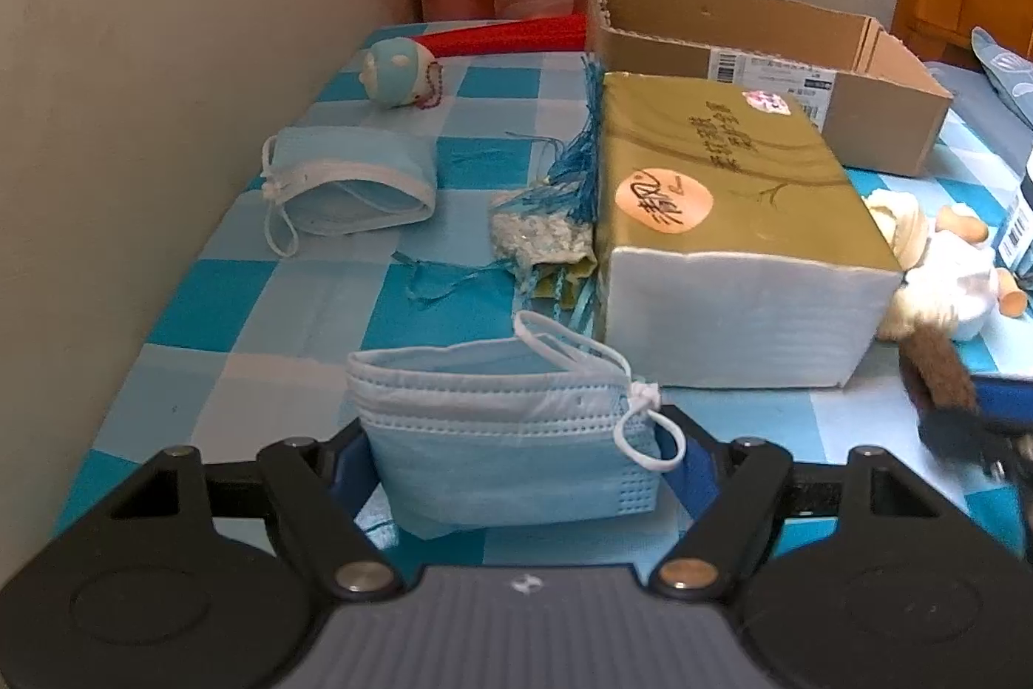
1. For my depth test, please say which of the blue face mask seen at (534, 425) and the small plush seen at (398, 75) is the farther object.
The small plush is further away.
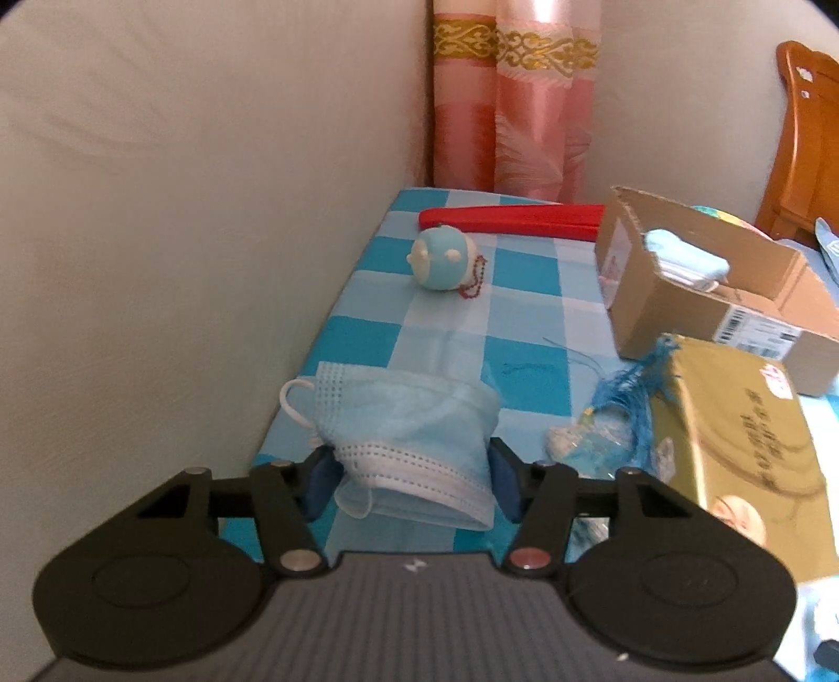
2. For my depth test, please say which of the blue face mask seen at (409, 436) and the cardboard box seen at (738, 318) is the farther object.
The cardboard box is further away.
